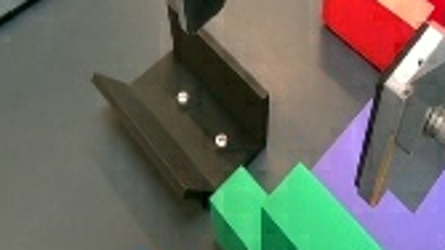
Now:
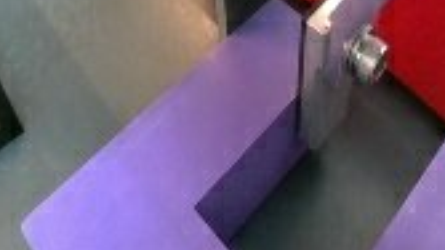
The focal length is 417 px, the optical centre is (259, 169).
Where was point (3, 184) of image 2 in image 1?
[266, 169]
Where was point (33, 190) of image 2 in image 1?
[279, 170]
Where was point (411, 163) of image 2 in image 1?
[442, 151]
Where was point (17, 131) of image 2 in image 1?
[265, 145]
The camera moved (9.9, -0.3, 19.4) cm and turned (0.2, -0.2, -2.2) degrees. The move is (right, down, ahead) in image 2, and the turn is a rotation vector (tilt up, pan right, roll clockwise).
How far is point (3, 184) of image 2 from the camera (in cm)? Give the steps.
Match in image 1: (266, 169)
Lens distortion: small
With the camera's turn undone = (266, 169) rotated by (-0.2, 0.2, 2.2) degrees = (267, 171)
Shift in x = 267 - 3 = 264 px
Pixels from centre = 267 - 259 = 8 px
Depth = (focal length * move right - pixels from centre * move ahead) / shift = (417 * 9.9 - 8 * 19.4) / 264 = (4128.3 - 155.2) / 264 = 3973.1 / 264 = 15.0 cm
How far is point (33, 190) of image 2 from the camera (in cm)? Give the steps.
Match in image 1: (279, 170)
Lens distortion: small, but non-square pixels can throw off triangulation
Estimated depth ≈ 14.8 cm
